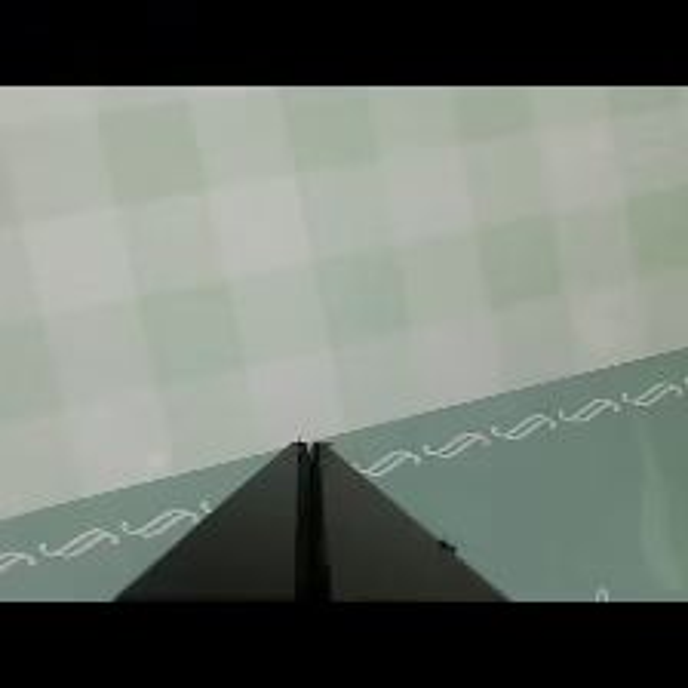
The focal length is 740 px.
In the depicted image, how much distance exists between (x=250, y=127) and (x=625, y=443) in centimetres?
23.4

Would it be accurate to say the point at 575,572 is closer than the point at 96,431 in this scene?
No

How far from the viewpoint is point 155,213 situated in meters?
0.312

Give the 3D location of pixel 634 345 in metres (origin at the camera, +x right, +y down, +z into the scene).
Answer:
(0.154, -0.005, 0.361)

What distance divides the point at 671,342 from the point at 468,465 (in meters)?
0.121

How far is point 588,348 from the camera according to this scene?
356 millimetres

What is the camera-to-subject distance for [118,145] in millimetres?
308

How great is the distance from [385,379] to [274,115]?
0.126 meters

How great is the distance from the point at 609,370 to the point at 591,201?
0.082 meters

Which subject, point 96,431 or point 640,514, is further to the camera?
point 640,514

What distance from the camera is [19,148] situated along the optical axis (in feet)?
0.984

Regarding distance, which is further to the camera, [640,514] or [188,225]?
[640,514]

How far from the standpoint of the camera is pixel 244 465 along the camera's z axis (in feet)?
1.066

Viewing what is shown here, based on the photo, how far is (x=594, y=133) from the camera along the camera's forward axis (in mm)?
351

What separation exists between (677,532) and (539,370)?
0.113 m

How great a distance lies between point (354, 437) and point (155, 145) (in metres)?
0.154

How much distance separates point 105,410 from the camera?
31.2 centimetres

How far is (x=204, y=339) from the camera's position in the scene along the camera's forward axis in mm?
319

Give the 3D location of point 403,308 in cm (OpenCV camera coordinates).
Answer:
(3.8, -2.2, 33.6)

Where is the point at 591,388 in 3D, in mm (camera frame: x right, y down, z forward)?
(131, 16, 358)

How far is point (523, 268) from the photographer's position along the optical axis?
347 mm
